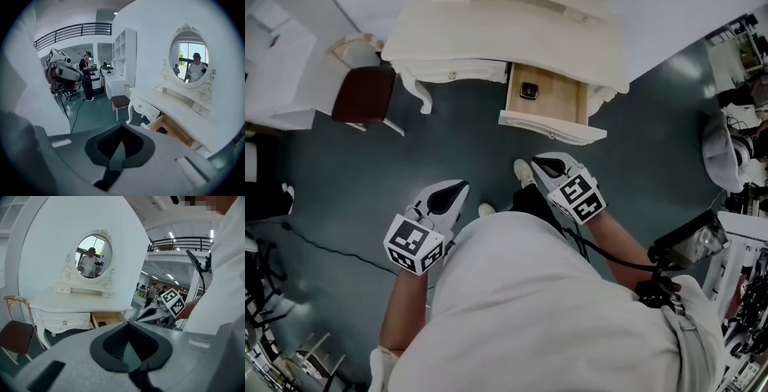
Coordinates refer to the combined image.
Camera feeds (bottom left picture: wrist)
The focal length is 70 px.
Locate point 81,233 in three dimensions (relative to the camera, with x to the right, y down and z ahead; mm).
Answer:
(-463, -658, 516)

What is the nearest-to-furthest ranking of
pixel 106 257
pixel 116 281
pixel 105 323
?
pixel 105 323 < pixel 106 257 < pixel 116 281

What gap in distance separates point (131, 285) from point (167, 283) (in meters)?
5.216

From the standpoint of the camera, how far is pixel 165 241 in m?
2.450

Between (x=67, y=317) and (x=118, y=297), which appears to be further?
(x=118, y=297)

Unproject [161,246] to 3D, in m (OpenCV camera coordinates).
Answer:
(1.931, -2.371, 2.605)

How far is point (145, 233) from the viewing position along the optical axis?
965 mm

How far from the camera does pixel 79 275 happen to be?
69.7 cm

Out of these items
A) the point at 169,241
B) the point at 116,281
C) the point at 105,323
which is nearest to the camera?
the point at 105,323

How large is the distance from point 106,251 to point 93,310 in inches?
29.06

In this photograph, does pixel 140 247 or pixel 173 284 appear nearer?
pixel 140 247

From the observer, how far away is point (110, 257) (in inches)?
33.02

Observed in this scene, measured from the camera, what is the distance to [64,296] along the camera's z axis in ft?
1.742

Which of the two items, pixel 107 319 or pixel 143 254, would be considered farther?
pixel 143 254

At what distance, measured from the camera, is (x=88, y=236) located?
0.578 meters

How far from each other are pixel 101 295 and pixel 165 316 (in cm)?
79.5

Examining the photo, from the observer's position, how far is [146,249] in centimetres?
111.7

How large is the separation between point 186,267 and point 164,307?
12.990 ft

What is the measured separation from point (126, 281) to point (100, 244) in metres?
0.680

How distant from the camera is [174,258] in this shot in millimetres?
2105

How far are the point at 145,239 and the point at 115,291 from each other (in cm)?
113.1

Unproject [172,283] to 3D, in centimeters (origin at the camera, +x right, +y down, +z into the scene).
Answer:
(402.3, -82.0, 465.4)

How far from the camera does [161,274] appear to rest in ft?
14.580
